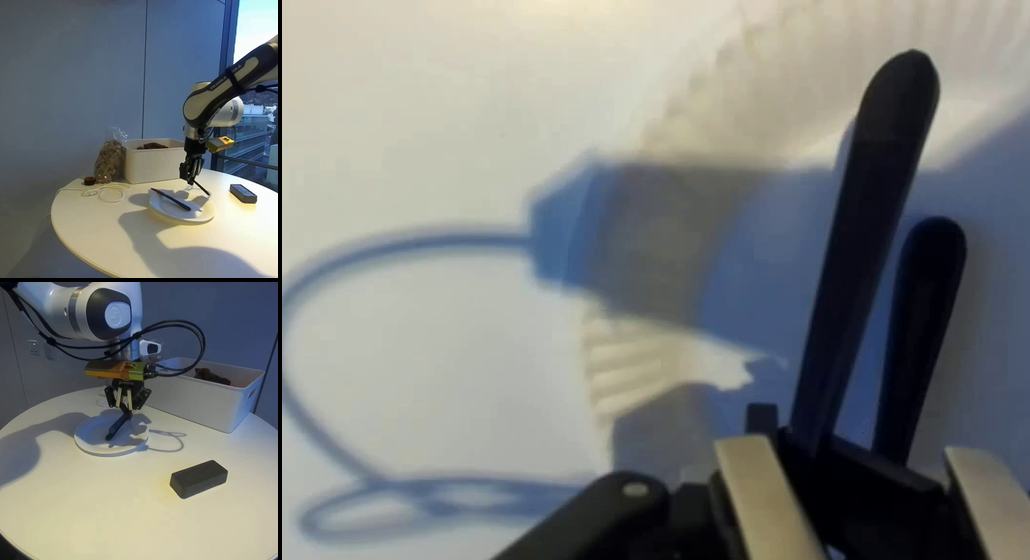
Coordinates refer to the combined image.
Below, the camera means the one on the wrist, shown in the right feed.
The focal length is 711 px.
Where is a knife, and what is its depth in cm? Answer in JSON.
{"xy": [927, 301], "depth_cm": 20.9}
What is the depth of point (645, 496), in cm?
11.5
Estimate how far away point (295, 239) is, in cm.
21.9
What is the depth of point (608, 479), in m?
0.122
